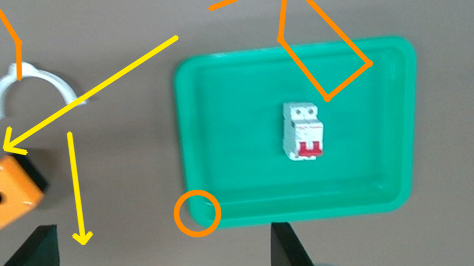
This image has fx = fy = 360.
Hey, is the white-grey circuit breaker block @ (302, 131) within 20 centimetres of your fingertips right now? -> no
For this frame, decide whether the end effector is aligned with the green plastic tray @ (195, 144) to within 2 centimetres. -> no
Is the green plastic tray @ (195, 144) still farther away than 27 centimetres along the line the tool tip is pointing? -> yes
